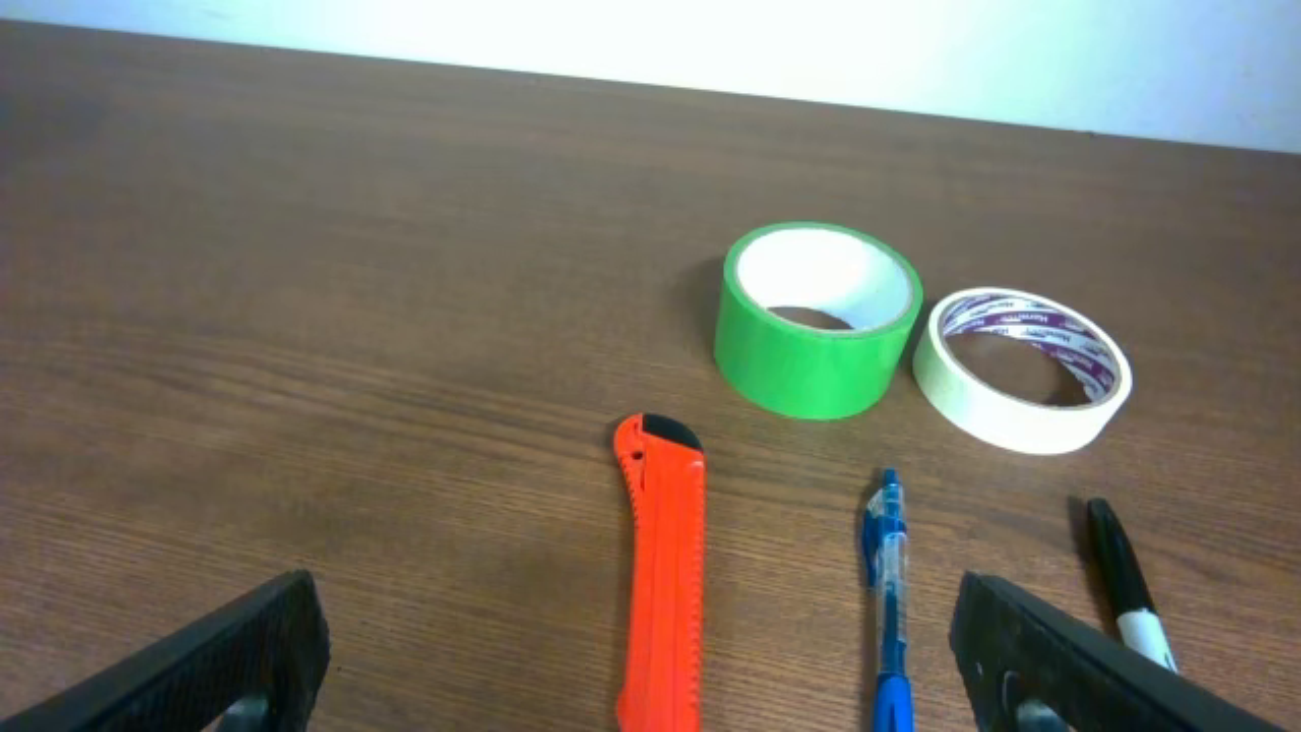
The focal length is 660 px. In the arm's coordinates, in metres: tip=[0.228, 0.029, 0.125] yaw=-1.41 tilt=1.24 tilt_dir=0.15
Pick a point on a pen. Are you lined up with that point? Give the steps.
Pen: at (1123, 576)
Spot straight below the gripper: below the image
Gap right in the image ≈ 0.181 m
Gap up in the image ≈ 0.078 m
Image right, in the arm's axes = (cos(yaw), sin(yaw)) = (cos(-1.41), sin(-1.41)) = (0.160, -0.987)
Image up, in the arm's axes = (-sin(yaw), cos(yaw)) = (0.987, 0.160)
Move = gap right × image right + gap up × image up = 0.181 × (0.160, -0.987) + 0.078 × (0.987, 0.160) = (0.106, -0.166) m
New position = tip + move = (0.228, 0.029) + (0.106, -0.166) = (0.334, -0.137) m
Length of the move = √(0.106² + (-0.166)²) = 0.197 m
Lined up (within 0.02 m)? 0.197 ≥ 0.02, so no
